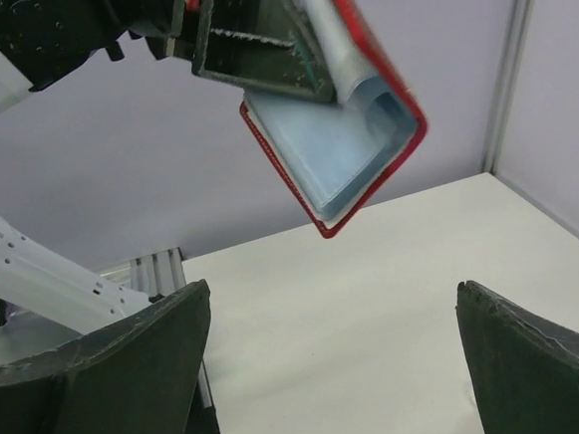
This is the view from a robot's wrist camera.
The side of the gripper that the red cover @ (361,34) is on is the right.
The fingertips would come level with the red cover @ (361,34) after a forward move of 8 centimeters.
